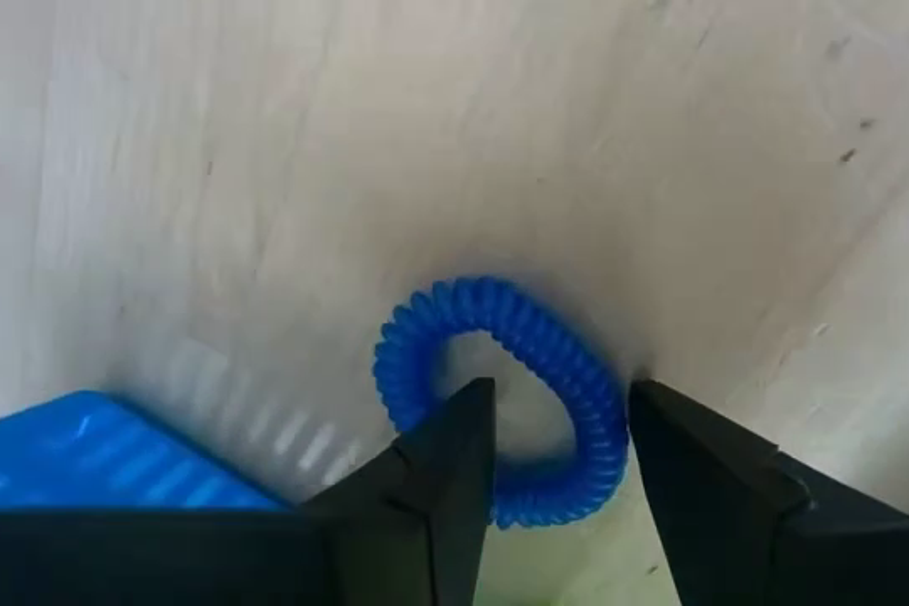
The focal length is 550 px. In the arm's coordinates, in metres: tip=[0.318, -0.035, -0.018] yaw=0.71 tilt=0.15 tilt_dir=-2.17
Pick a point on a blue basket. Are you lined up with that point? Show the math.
Blue basket: at (108, 455)
Going straight down, the gripper lands at: (565, 403)
Gap right in the image ≈ -0.085 m
Gap up in the image ≈ -0.006 m
Image right, in the arm's axes = (cos(yaw), sin(yaw)) = (cos(0.71), sin(0.71)) = (0.758, 0.652)
Image up, in the arm's axes = (-sin(yaw), cos(yaw)) = (-0.652, 0.758)
Move = gap right × image right + gap up × image up = -0.085 × (0.758, 0.652) + (-0.006) × (-0.652, 0.758) = (-0.061, -0.060) m
Target = tip + move = (0.318, -0.035) + (-0.061, -0.060) = (0.257, -0.095) m
Distance to move = √((-0.061)² + (-0.060)²) = 0.086 m
Lined up (within 0.02 m)? 0.086 ≥ 0.02, so no
